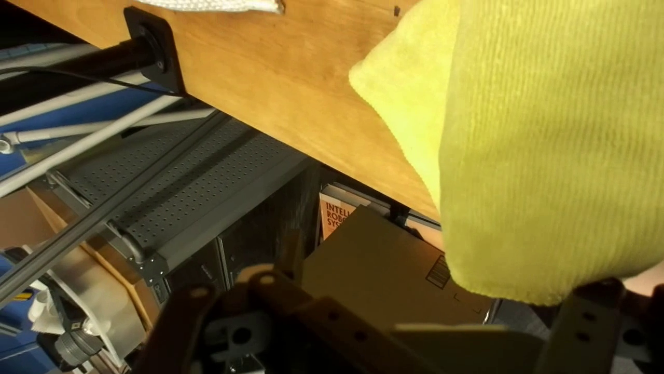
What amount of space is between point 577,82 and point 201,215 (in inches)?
43.58

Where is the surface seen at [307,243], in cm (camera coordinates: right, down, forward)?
(-12.9, 27.2, 191.9)

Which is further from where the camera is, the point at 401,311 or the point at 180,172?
the point at 180,172

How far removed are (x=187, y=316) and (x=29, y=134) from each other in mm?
1477

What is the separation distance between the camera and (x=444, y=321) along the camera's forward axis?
70.3 cm

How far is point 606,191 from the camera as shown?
10.3 centimetres

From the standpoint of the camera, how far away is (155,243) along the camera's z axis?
39.45 inches

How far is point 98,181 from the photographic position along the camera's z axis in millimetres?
1139

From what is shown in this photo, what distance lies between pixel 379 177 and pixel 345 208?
0.60 meters

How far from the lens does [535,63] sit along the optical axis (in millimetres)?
110

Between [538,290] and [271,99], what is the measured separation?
306 mm

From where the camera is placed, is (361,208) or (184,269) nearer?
(361,208)

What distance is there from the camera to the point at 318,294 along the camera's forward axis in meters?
0.70

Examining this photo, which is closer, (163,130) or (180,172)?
(180,172)

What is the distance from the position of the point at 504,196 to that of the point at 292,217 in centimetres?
169.3

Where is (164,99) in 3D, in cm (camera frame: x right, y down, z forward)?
(-55.5, -29.5, 125.0)

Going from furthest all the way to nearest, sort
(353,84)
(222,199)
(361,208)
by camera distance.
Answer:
(222,199)
(361,208)
(353,84)

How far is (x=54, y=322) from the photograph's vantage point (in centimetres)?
100.5

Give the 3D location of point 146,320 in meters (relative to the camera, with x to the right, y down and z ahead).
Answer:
(-0.531, 0.371, 1.079)

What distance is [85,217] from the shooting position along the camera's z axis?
913 millimetres

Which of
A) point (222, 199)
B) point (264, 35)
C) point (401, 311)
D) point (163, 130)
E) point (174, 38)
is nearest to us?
point (264, 35)

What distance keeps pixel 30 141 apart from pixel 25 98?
1.13 m

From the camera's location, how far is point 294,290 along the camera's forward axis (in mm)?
110
